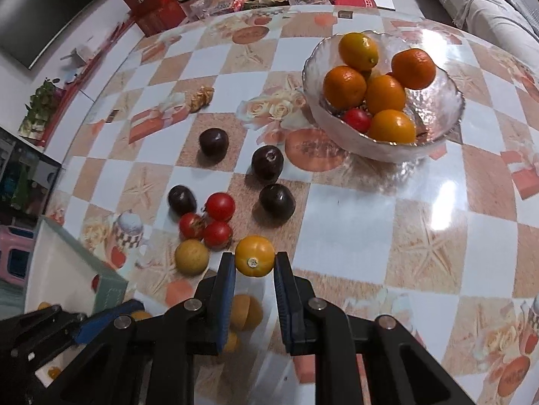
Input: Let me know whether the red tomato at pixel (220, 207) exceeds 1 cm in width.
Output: Yes.
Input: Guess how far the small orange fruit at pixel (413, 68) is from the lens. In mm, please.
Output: Roughly 122 mm.
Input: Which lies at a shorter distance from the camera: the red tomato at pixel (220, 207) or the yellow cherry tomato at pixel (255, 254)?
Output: The yellow cherry tomato.
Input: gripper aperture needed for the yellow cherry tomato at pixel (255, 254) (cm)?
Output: Roughly 2.0 cm.
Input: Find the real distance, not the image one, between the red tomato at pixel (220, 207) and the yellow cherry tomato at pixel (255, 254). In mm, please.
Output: Roughly 66 mm.
